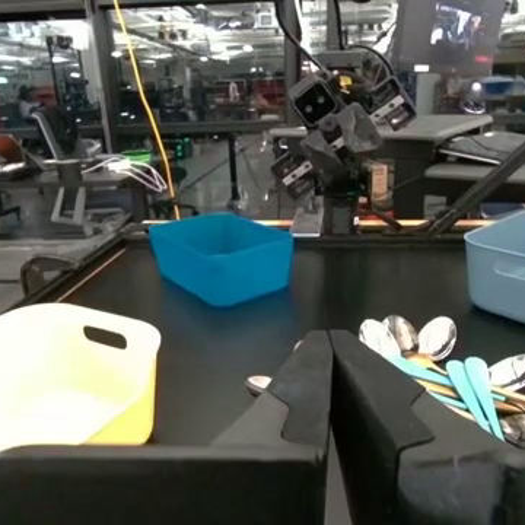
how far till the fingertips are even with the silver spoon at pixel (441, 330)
29.5 centimetres
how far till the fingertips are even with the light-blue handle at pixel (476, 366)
23.0 centimetres
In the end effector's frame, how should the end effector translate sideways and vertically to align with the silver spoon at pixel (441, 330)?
13.7 centimetres right, 14.8 centimetres down
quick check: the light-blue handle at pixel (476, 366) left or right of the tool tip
right
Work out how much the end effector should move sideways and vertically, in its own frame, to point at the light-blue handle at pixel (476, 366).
14.4 centimetres right, 14.7 centimetres down
